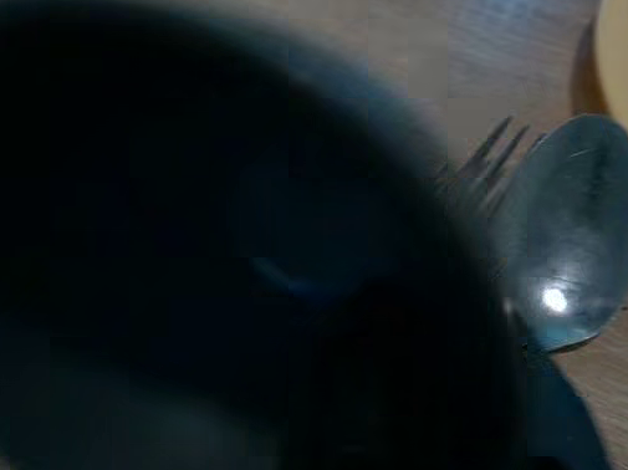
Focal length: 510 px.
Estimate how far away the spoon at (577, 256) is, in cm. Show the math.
True size ≈ 4.7 cm
Edge pixels: (551, 131), (595, 336)
Apparent size = √((595 − 551)² + (336 − 131)²) = 210 px
Distance from the camera = focal length × true size / apparent size = 510 × 4.7 / 210 = 11.4 cm
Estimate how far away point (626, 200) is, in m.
0.116
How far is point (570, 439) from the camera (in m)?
0.066
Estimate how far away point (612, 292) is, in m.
0.113
